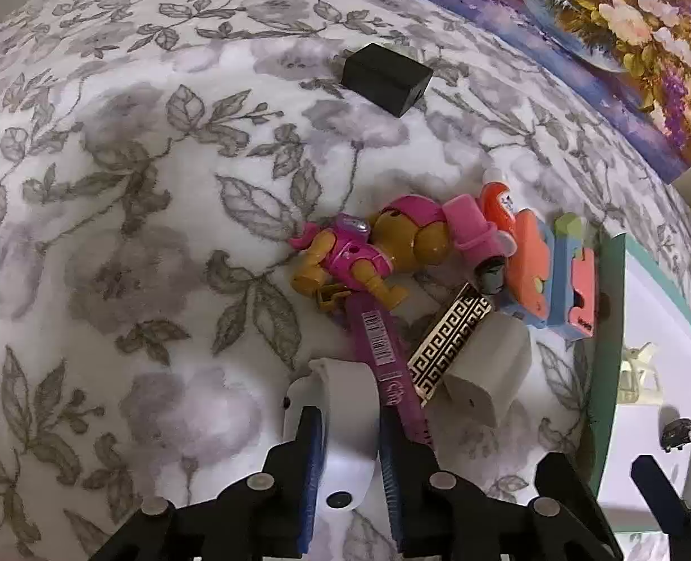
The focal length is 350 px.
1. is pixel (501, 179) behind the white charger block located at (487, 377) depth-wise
Yes.
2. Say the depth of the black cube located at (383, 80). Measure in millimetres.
202 millimetres.
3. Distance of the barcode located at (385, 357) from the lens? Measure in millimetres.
144 millimetres.
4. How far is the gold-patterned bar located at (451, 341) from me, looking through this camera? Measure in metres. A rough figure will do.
0.16 metres.
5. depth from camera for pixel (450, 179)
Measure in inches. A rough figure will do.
8 inches.
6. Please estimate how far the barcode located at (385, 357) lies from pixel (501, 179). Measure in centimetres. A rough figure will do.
15 centimetres.
